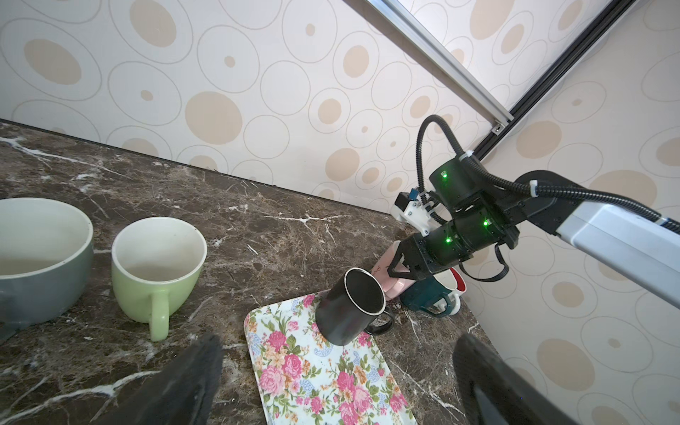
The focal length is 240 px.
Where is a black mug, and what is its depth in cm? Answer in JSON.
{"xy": [352, 304], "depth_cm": 34.6}
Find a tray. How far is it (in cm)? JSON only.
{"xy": [322, 383], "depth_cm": 34.3}
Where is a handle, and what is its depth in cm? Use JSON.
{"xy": [159, 297], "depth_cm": 22.9}
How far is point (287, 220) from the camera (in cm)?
54.4
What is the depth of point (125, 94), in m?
0.415
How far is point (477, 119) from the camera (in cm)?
72.0
